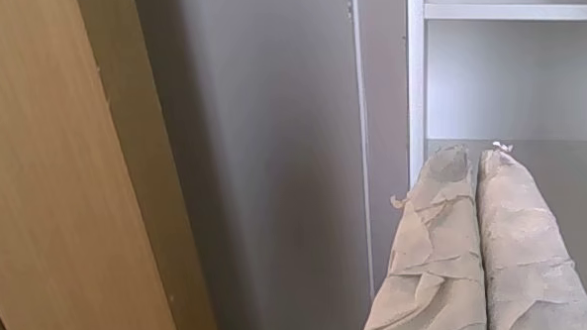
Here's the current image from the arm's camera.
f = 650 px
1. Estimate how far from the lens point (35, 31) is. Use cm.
28.8cm
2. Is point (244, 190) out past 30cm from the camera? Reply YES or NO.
YES
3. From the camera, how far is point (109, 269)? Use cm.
36.1cm
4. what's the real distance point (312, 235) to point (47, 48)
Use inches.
19.5in
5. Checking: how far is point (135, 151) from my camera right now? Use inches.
12.6in
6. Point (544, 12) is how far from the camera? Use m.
0.690m
